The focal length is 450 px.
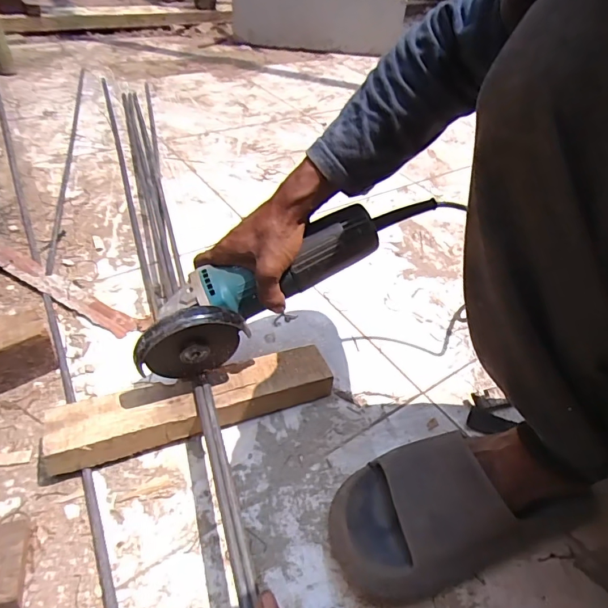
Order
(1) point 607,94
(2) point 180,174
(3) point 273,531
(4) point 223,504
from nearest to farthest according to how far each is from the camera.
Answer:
(1) point 607,94 → (4) point 223,504 → (3) point 273,531 → (2) point 180,174

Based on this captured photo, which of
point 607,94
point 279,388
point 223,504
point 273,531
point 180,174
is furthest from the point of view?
point 180,174

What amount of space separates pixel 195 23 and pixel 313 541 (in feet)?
6.279

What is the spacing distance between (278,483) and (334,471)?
6.2 centimetres

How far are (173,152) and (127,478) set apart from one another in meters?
0.747

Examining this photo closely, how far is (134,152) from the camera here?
3.147ft

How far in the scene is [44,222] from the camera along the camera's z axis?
2.473 ft

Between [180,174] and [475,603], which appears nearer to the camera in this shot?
[475,603]

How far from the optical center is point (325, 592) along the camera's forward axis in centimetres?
39.4

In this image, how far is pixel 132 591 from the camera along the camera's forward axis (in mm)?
383

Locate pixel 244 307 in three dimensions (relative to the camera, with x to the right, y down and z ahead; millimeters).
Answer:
(-60, 4, 458)

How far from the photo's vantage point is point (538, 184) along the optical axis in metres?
0.257

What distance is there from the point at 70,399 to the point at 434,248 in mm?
618

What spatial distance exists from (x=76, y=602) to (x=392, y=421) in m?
0.351

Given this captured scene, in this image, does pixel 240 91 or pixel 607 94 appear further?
pixel 240 91

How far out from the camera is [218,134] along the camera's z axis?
3.510 ft

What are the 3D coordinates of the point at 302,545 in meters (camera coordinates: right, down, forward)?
(-0.001, 0.228, 0.420)

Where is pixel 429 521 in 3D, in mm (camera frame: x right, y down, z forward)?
(110, 191, 391)

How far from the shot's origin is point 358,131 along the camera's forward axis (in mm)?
406

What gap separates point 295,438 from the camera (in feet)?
1.649

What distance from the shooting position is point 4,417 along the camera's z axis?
1.600 feet

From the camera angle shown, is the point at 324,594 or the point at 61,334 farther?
the point at 61,334

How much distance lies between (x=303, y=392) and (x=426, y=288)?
30.5cm
